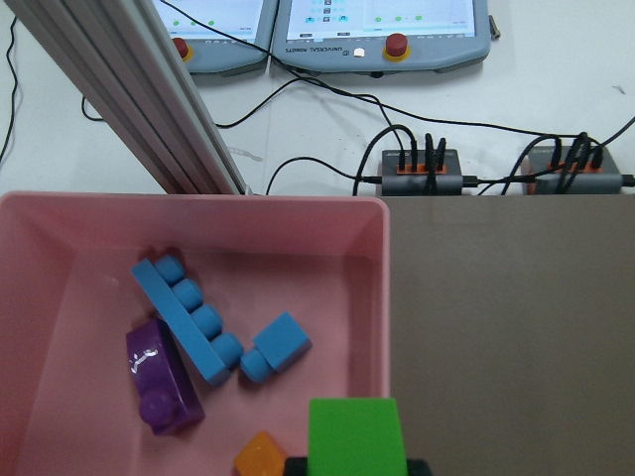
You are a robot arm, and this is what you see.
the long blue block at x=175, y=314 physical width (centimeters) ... 2.0
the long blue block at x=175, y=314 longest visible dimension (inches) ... 5.1
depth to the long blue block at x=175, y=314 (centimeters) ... 39.6
